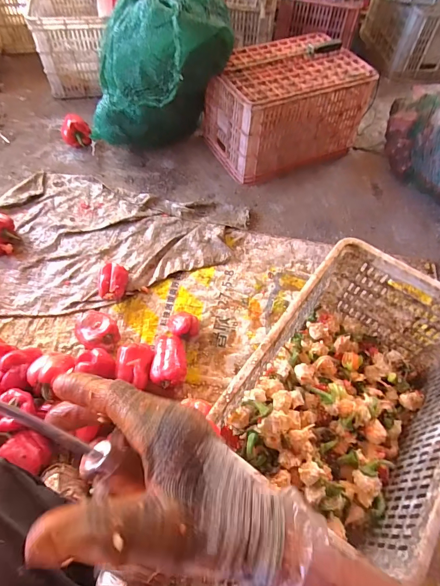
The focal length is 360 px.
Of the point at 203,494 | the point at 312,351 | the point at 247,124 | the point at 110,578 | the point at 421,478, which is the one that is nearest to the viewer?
the point at 203,494

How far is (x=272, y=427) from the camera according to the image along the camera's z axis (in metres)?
0.637

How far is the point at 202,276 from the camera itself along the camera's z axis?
1.061 metres

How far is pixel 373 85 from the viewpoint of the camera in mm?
1206

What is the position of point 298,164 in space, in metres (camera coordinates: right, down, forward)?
(0.292, -0.475, 1.330)

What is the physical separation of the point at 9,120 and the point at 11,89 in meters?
0.239

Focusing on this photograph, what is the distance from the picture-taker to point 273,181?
1.290 m

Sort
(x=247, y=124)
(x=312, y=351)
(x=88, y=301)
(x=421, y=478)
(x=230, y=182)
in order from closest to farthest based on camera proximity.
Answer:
1. (x=421, y=478)
2. (x=312, y=351)
3. (x=88, y=301)
4. (x=247, y=124)
5. (x=230, y=182)

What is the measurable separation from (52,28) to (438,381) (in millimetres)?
1738

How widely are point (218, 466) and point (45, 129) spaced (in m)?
1.615

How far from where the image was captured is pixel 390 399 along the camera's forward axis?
812mm

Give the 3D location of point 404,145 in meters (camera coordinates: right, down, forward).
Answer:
(0.646, -0.517, 1.254)

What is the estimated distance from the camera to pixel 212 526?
18.0 centimetres

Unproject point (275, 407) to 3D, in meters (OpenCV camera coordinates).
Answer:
(0.103, 0.215, 0.674)

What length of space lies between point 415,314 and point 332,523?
46.3 centimetres

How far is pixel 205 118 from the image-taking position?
4.465 ft

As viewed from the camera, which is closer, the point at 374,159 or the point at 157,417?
the point at 157,417

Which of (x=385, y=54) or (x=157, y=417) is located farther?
(x=385, y=54)

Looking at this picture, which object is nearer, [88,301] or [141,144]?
[88,301]

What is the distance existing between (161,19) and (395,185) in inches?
37.24

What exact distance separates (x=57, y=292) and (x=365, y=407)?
83.8cm

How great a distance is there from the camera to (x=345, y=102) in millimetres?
1233

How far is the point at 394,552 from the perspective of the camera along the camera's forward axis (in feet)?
1.784
